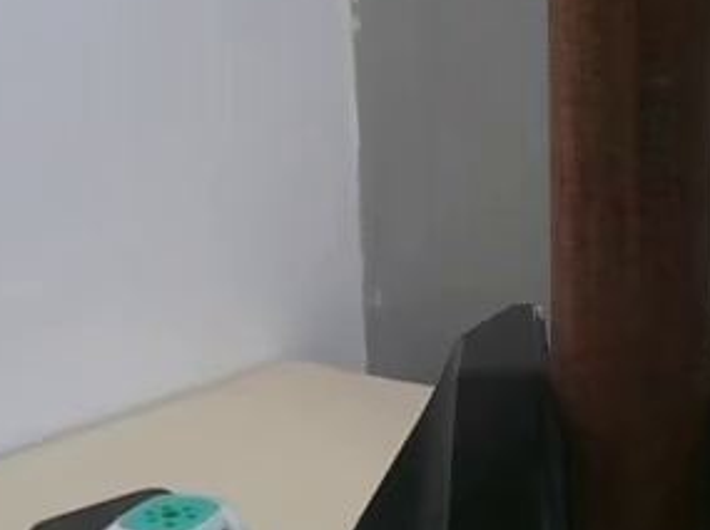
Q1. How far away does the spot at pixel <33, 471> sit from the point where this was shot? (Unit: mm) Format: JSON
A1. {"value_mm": 665}

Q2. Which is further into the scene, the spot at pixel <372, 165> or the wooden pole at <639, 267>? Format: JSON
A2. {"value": "spot at pixel <372, 165>"}

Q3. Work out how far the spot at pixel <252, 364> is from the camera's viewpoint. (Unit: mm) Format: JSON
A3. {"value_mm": 847}

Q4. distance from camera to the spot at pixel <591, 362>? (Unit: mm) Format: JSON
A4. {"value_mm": 70}

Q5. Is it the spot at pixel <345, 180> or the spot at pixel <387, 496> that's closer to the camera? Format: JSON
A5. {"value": "spot at pixel <387, 496>"}

